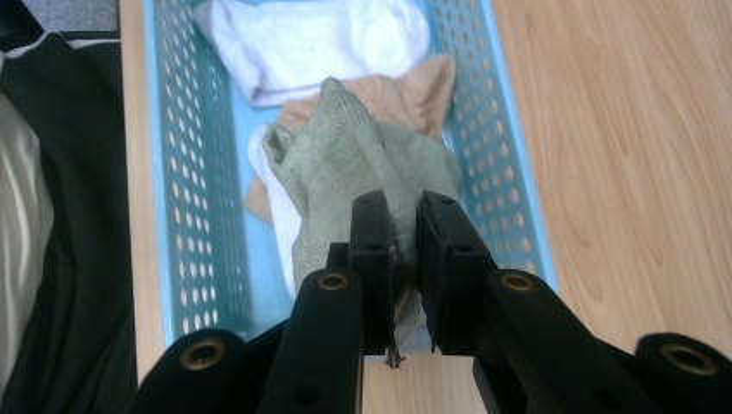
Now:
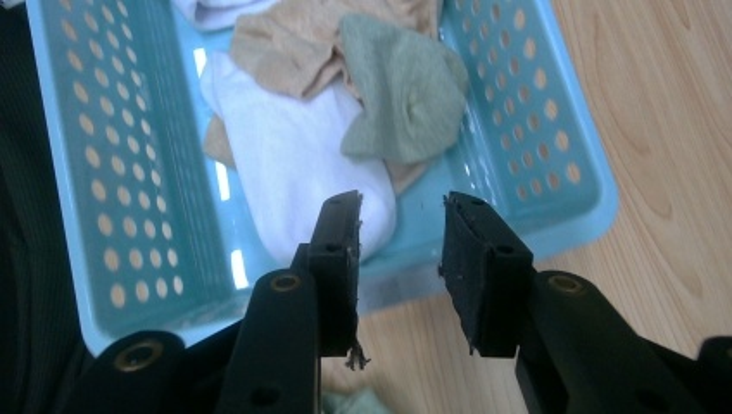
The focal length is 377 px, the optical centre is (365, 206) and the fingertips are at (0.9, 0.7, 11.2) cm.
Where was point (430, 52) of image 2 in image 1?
[435, 156]
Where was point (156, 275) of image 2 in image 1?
[204, 308]
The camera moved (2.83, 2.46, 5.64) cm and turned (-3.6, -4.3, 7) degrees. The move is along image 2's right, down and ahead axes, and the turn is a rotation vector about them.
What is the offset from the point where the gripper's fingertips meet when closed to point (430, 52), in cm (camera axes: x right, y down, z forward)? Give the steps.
Match in image 1: (435, 156)
Lens distortion: small
Without the rotation = (435, 156) rotated by (3.6, 4.3, -7) degrees = (457, 120)
Parallax in y = 120 − 52 = 68 px
Pixels from centre = 120 − 206 = -86 px
Depth = (focal length × move down − pixels from centre × move ahead) / parallax = (377 × 2.46 − (-86) × 5.64) / 68 = (927.42 − (-485.04)) / 68 = 1412.46 / 68 = 20.8 cm
Right of the camera = (x − centre x) × depth / focal length = (430 − 365) × 20.8 / 377 = 3.6 cm
Down from the camera = (y − centre y) × depth / focal length = (52 − 206) × 20.8 / 377 = -8.5 cm
Offset = (right, down, depth) − fingertips = (3.6, -8.5, 20.8) − (0.9, 0.7, 11.2) = (2.7, -9.2, 9.6) cm
Between the fingers? no
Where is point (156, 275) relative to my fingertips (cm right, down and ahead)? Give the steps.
Match in image 1: (204, 308)
Lens distortion: small
Without the rotation = (204, 308) rotated by (3.6, 4.3, -7) degrees = (250, 297)
Parallax in x = 250 − 156 = 94 px
Pixels from centre = 250 − 365 = -115 px
Depth = (focal length × move right − pixels from centre × move ahead) / parallax = (377 × 2.83 − (-115) × 5.64) / 94 = (1066.91 − (-648.6)) / 94 = 1715.51 / 94 = 18.3 cm
Right of the camera = (x − centre x) × depth / focal length = (156 − 365) × 18.3 / 377 = -10.1 cm
Down from the camera = (y − centre y) × depth / focal length = (275 − 206) × 18.3 / 377 = 3.3 cm
Offset = (right, down, depth) − fingertips = (-10.1, 3.3, 18.3) − (0.9, 0.7, 11.2) = (-11.0, 2.6, 7.1) cm
Between the fingers? no
